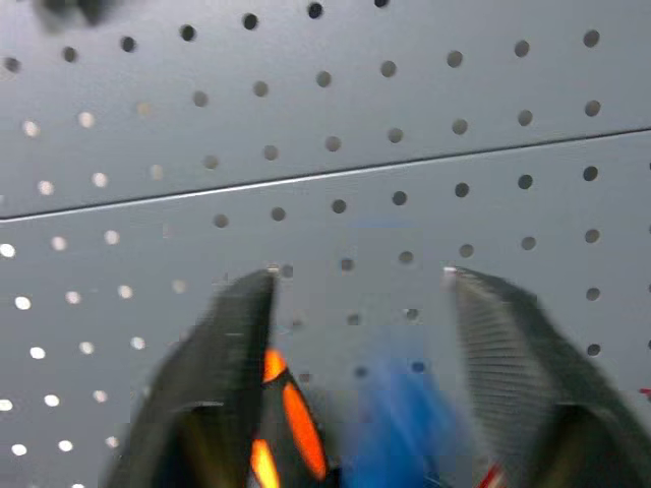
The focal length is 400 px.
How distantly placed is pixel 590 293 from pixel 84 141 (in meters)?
0.244

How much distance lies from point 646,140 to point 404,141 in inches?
4.13

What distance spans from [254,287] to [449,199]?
11.9 centimetres

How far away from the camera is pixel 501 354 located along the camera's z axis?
0.076 m

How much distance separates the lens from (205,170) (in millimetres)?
182

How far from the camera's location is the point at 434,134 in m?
0.176

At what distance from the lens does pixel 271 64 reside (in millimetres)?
174

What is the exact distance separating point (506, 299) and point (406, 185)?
0.106 m

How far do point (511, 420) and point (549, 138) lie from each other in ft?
0.475

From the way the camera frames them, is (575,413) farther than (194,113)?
No

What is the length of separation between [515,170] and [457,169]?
0.084 feet

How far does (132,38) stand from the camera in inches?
6.86

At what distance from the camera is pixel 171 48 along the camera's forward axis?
0.572ft

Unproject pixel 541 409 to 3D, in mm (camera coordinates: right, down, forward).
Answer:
(35, 26, 64)

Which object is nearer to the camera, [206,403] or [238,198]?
[206,403]

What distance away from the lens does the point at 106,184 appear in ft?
0.606

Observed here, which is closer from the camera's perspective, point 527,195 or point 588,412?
point 588,412

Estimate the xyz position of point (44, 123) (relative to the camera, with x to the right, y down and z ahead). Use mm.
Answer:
(-129, -56, 182)

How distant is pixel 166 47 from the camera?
17.4 centimetres

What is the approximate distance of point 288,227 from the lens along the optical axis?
0.608ft

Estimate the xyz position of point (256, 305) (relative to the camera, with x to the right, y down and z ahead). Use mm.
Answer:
(-14, 12, 83)
